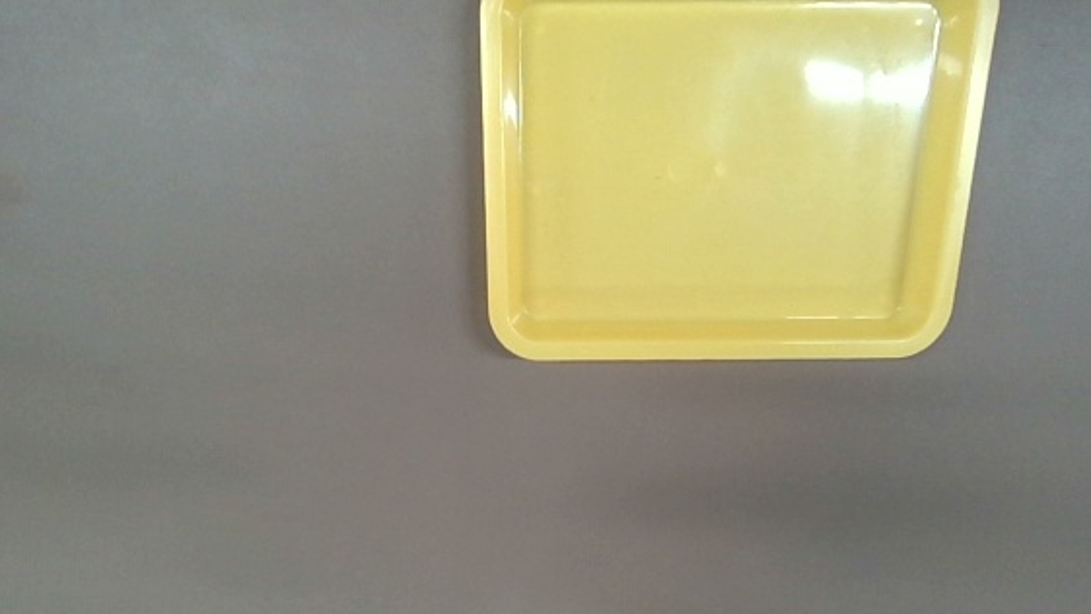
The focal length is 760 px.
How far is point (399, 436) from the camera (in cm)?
59.8
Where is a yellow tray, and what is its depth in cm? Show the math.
Location: (738, 342)
Opposite edges: (484, 158), (974, 153)
Size in the image = sqrt((974 - 484)^2 + (158 - 153)^2) = 490 px
Actual size: about 33.6 cm
Distance from the camera = focal length * actual size / size in the image = 760 * 33.6 / 490 = 52.1 cm
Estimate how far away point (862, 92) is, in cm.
52.1
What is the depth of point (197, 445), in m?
0.60
